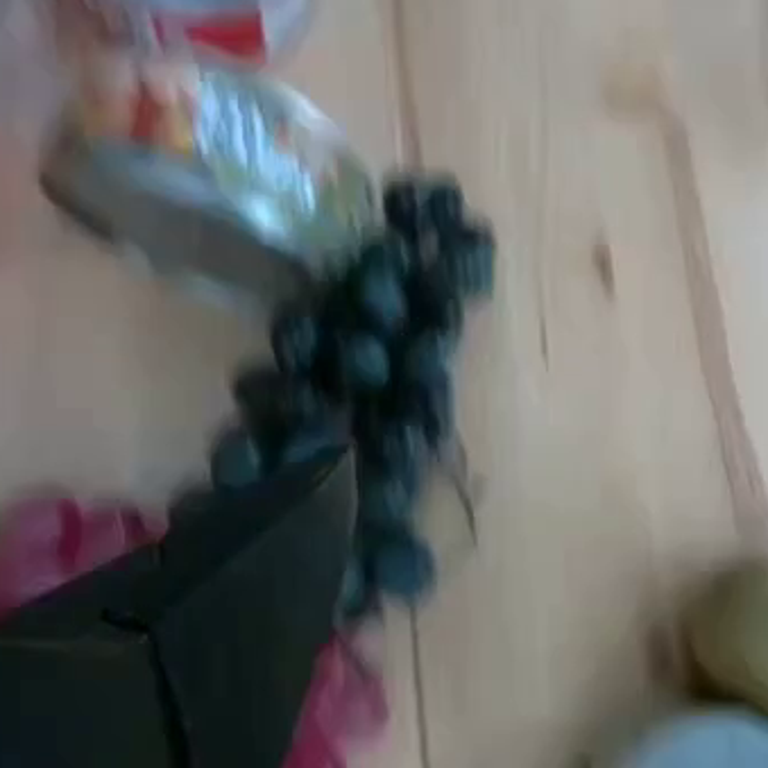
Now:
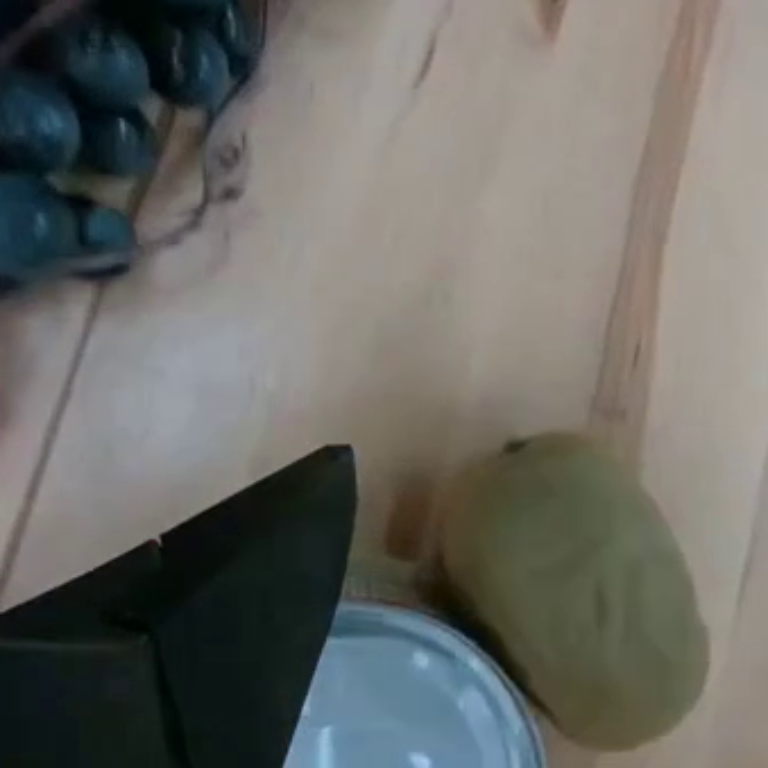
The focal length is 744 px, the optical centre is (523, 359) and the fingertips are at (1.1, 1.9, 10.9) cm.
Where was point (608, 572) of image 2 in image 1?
out of view
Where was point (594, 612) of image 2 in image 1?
out of view
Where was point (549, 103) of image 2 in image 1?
[630, 334]
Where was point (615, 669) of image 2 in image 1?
out of view
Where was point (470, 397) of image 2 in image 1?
[660, 551]
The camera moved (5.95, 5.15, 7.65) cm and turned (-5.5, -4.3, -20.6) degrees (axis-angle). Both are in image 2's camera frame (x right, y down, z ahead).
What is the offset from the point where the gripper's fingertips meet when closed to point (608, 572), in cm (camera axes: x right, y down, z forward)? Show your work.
In image 1: out of view, so can't triangulate
Estimated depth: about 15.8 cm
Right of the camera = (x - centre x) * depth / focal length = (608 - 523) * 15.8 / 744 = 1.8 cm
Down from the camera = (y - centre y) * depth / focal length = (572 - 359) * 15.8 / 744 = 4.5 cm
From the fingertips = (right, down, depth) - fingertips = (1.8, 4.5, 15.8) - (1.1, 1.9, 10.9) = (0.7, 2.6, 4.9) cm
If I closed now, would that point be between the fingertips? no
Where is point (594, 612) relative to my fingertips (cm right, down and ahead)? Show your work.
In image 1: out of view, so can't triangulate
Estimated depth: about 15.7 cm
Right of the camera = (x - centre x) * depth / focal length = (594 - 523) * 15.7 / 744 = 1.5 cm
Down from the camera = (y - centre y) * depth / focal length = (612 - 359) * 15.7 / 744 = 5.3 cm
From the fingertips = (right, down, depth) - fingertips = (1.5, 5.3, 15.7) - (1.1, 1.9, 10.9) = (0.4, 3.4, 4.8) cm
If I closed now, would that point be between the fingertips? no
